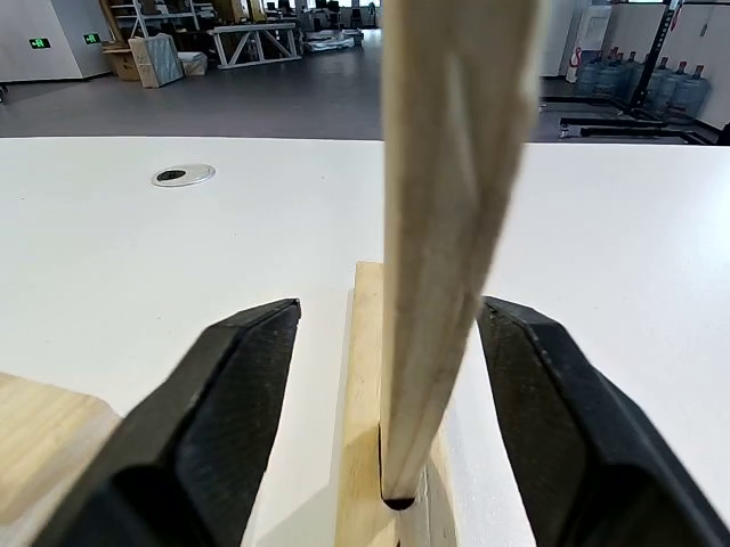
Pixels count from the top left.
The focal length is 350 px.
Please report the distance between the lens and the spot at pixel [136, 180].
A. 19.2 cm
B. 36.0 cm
B
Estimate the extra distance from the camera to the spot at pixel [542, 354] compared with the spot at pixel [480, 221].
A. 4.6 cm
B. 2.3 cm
B
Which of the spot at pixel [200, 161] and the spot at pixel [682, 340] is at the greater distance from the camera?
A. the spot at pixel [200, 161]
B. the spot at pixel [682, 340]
A
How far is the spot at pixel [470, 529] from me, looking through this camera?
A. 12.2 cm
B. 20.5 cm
A
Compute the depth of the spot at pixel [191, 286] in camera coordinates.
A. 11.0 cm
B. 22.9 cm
B
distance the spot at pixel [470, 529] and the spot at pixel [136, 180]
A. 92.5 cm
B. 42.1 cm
B
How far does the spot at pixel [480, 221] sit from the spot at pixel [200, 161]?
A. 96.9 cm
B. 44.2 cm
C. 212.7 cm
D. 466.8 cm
B
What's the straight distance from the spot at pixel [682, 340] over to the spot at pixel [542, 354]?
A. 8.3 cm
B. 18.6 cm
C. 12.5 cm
B
